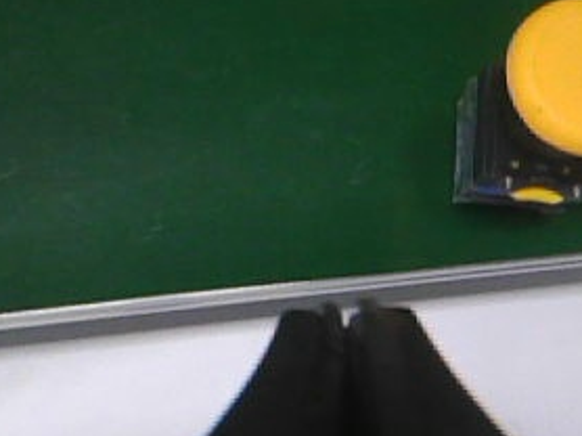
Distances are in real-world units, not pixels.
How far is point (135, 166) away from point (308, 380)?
193mm

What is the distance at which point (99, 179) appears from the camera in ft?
0.935

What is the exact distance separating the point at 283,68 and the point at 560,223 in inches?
3.61

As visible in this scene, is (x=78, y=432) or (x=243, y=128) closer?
(x=243, y=128)

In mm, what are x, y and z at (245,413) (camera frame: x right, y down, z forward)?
(-4, 17, 94)

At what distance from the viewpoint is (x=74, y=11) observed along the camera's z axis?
0.968 ft

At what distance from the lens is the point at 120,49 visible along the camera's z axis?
294 mm

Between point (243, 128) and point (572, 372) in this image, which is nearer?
point (243, 128)

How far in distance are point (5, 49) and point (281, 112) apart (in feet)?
0.260

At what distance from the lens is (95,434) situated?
1.107ft

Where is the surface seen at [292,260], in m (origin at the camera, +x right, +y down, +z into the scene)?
(0.000, 0.012, 0.284)

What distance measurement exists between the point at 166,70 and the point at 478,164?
0.093 metres

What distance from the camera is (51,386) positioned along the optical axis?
0.339 meters

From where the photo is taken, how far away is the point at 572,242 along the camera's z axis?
0.959 feet

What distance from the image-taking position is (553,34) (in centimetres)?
23.4

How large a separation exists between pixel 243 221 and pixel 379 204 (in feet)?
0.127

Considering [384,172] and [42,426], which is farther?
[42,426]

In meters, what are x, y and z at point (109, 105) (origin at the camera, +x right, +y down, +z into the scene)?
(-0.051, -0.032, 0.290)

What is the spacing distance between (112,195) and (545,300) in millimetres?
163

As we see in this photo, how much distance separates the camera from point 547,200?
0.898 feet

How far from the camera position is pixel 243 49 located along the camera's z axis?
0.976ft
